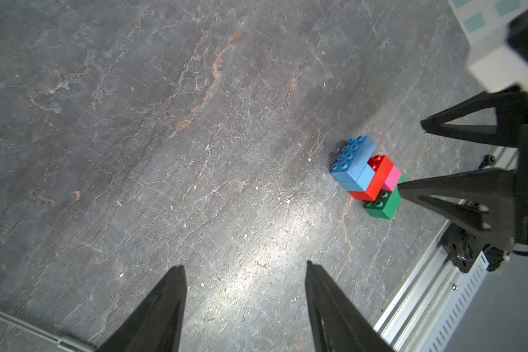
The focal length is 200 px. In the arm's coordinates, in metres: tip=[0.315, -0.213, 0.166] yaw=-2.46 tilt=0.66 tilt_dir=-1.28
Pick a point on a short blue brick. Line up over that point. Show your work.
Short blue brick: at (352, 160)
Going straight down, the gripper lands at: (205, 228)
Error right in the image: about 0.190 m
Error up in the image: about 0.080 m
Image right, in the arm's axes = (cos(yaw), sin(yaw)) = (cos(-2.46), sin(-2.46)) = (-0.777, -0.630)
Image up, in the arm's axes = (-sin(yaw), cos(yaw)) = (0.630, -0.777)
Move = error right * image right + error up * image up = 0.190 * (-0.777, -0.630) + 0.080 * (0.630, -0.777) = (-0.097, -0.182) m
Goal = tip + move = (0.315, -0.213) + (-0.097, -0.182) = (0.218, -0.395) m
Distance to move = sqrt((-0.097)^2 + (-0.182)^2) = 0.206 m
Lined up before the move (within 0.02 m)? 0.206 >= 0.02, so no
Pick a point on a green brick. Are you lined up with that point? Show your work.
Green brick: at (382, 208)
Going straight down, the gripper lands at: (205, 228)
Error right in the image: about 0.240 m
Error up in the image: about 0.019 m
Image right, in the arm's axes = (cos(yaw), sin(yaw)) = (cos(-2.46), sin(-2.46)) = (-0.777, -0.630)
Image up, in the arm's axes = (-sin(yaw), cos(yaw)) = (0.630, -0.777)
Move = error right * image right + error up * image up = 0.240 * (-0.777, -0.630) + 0.019 * (0.630, -0.777) = (-0.175, -0.166) m
Goal = tip + move = (0.315, -0.213) + (-0.175, -0.166) = (0.140, -0.379) m
Distance to move = sqrt((-0.175)^2 + (-0.166)^2) = 0.241 m
Lined up (within 0.02 m)? 0.241 >= 0.02, so no
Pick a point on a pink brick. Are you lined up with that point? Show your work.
Pink brick: at (394, 176)
Going straight down, the gripper lands at: (205, 228)
Error right in the image: about 0.263 m
Error up in the image: about 0.061 m
Image right, in the arm's axes = (cos(yaw), sin(yaw)) = (cos(-2.46), sin(-2.46)) = (-0.777, -0.630)
Image up, in the arm's axes = (-sin(yaw), cos(yaw)) = (0.630, -0.777)
Move = error right * image right + error up * image up = 0.263 * (-0.777, -0.630) + 0.061 * (0.630, -0.777) = (-0.166, -0.213) m
Goal = tip + move = (0.315, -0.213) + (-0.166, -0.213) = (0.149, -0.426) m
Distance to move = sqrt((-0.166)^2 + (-0.213)^2) = 0.270 m
Lined up (within 0.02 m)? 0.270 >= 0.02, so no
